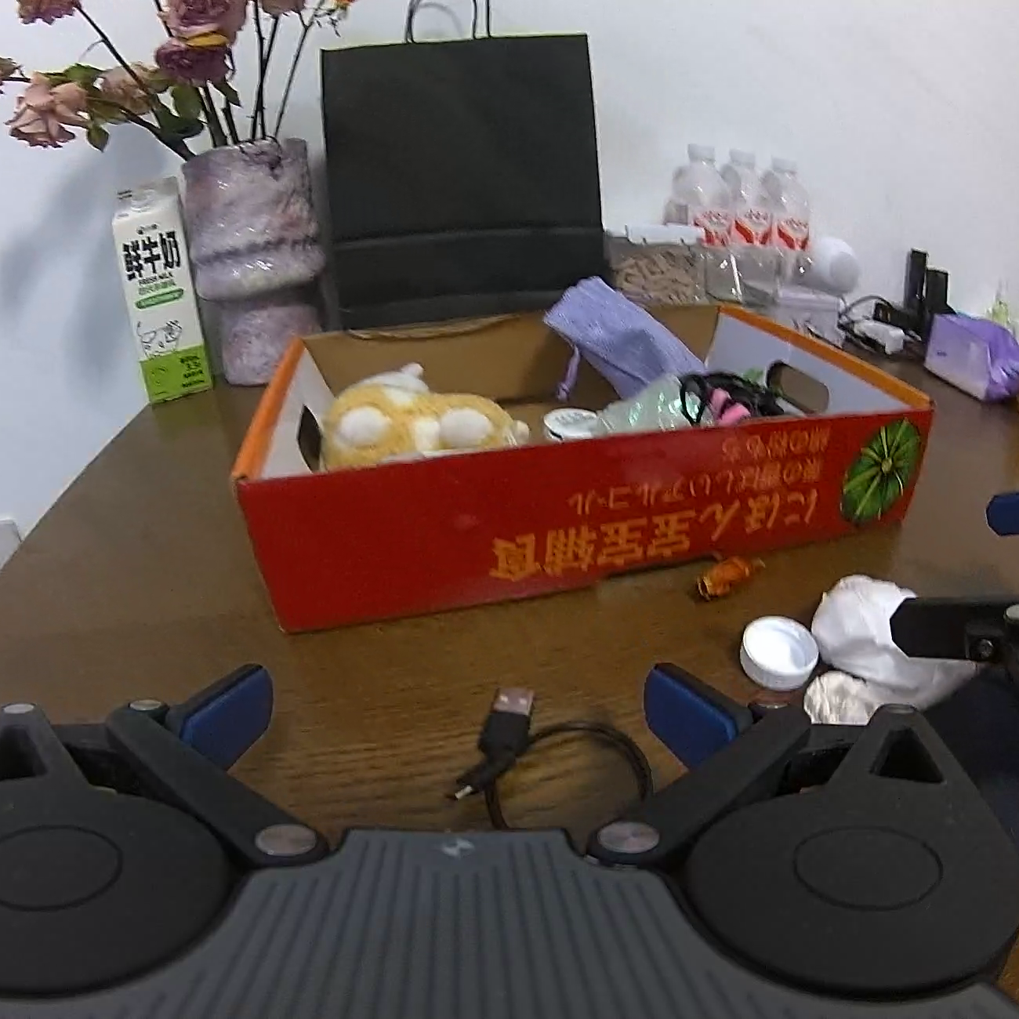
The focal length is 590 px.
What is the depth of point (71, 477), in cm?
68.7
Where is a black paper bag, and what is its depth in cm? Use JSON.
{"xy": [462, 181], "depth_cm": 47.4}
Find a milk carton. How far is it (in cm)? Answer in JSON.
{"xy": [160, 289], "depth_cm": 49.9}
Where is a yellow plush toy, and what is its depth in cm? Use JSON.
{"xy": [415, 425], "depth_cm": 28.9}
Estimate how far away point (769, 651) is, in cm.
18.8
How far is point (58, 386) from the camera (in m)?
0.62
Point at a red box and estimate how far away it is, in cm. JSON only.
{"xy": [543, 525], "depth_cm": 21.7}
